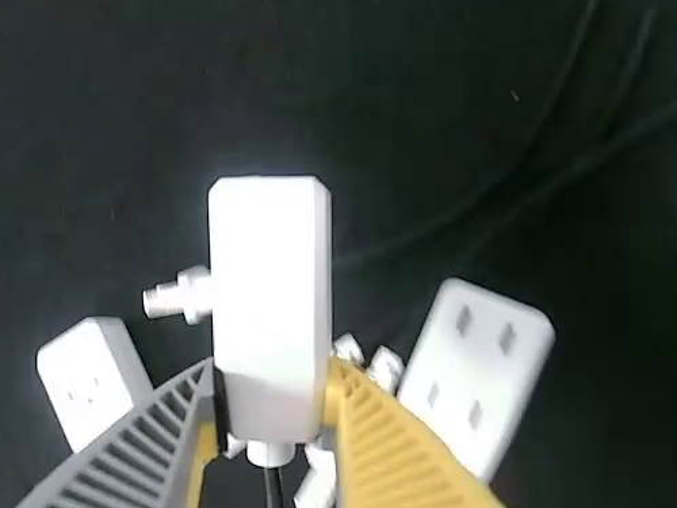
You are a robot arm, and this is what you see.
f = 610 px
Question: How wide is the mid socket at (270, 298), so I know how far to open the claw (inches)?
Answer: 0.9in.

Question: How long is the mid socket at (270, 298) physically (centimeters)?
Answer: 5.3cm.

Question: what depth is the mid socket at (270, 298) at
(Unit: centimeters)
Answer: 12.2cm.

